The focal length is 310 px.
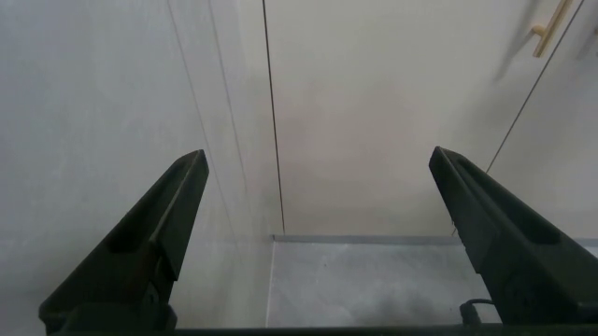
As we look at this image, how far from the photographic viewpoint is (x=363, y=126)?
1.861ft

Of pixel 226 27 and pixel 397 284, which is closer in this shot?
pixel 226 27

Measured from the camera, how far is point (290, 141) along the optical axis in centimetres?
59.2

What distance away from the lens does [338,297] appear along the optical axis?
72.0cm

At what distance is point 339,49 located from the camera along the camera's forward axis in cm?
46.0

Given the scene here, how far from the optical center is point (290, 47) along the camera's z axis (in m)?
0.458

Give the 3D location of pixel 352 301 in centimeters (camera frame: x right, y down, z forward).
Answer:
(12.9, 30.6, 71.4)

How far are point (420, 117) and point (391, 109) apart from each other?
0.182ft

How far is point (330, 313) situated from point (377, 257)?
18.9cm

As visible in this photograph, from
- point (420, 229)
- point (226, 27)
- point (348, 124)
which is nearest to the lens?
point (226, 27)

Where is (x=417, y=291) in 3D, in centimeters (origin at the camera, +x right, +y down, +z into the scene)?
(28.7, 29.1, 73.0)

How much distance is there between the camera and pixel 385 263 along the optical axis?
0.775 meters

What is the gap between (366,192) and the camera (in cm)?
70.7

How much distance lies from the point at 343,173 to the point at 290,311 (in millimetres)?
342

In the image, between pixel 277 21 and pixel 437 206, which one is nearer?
pixel 277 21

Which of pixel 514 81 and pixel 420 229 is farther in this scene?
pixel 420 229

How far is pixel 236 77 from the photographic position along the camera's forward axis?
1.457 ft

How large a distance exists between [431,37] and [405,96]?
0.331ft

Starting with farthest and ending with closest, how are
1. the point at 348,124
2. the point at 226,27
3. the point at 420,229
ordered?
1. the point at 420,229
2. the point at 348,124
3. the point at 226,27

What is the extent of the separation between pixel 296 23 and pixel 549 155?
1.740ft

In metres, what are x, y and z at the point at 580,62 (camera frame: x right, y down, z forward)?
(0.420, -0.162, 0.449)

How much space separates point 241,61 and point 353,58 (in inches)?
6.75

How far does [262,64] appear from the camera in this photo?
481 mm
